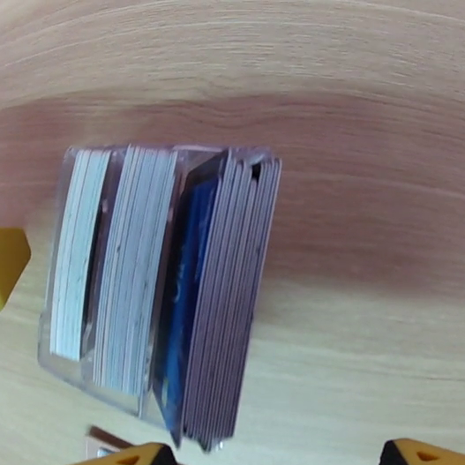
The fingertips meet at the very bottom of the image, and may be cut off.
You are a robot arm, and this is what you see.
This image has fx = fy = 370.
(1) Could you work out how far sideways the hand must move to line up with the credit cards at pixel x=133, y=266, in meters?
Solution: Left: 0.048 m.
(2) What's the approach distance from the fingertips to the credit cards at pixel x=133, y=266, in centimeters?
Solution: 4.7 cm.
